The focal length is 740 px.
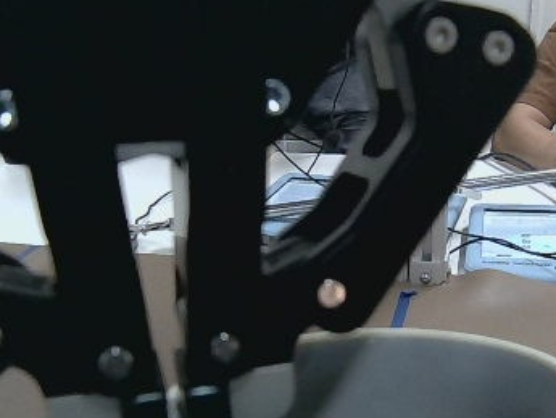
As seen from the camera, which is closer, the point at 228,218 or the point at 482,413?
the point at 228,218

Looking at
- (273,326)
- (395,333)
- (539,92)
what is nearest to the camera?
(273,326)

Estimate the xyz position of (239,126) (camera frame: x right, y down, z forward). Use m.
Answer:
(-0.006, -0.014, 0.129)

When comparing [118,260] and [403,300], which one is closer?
[118,260]

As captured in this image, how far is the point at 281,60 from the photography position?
5.01 inches

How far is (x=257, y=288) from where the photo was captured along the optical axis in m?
0.140

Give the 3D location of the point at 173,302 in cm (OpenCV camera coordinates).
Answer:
(-9.3, 8.3, 66.5)

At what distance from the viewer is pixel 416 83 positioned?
0.451ft

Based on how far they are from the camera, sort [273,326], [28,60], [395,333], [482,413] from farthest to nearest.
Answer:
[395,333] > [482,413] > [273,326] > [28,60]

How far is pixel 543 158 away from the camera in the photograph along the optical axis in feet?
3.987

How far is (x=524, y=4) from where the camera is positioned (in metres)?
2.347

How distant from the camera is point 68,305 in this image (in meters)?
0.132

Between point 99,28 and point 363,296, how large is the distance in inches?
2.72

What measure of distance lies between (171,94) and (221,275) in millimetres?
34

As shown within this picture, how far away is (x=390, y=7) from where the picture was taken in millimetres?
137

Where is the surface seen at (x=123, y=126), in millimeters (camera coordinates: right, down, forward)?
(-25, -13, 125)

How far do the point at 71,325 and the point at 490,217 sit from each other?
3.055 feet

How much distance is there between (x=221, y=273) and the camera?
0.451ft

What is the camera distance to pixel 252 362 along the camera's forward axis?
0.146 meters

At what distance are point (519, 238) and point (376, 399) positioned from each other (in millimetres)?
803

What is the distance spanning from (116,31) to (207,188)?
0.095ft

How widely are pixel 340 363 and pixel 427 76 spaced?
78 mm

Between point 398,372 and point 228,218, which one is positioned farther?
point 398,372
